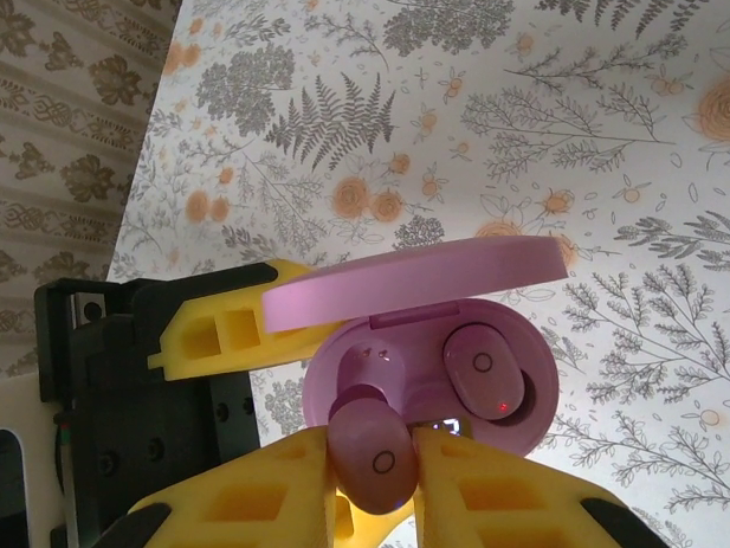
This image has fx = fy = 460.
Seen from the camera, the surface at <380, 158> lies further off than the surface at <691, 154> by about 0.124 m.
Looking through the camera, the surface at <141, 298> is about 0.121 m away.
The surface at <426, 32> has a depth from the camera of 0.411 m.
